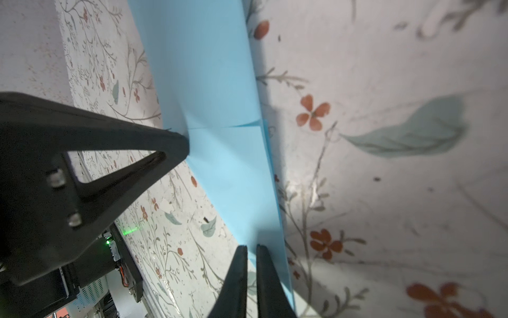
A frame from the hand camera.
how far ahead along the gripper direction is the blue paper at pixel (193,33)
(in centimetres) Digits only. 5.0
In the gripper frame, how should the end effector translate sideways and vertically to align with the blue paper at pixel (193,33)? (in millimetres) left by 30; up by 99
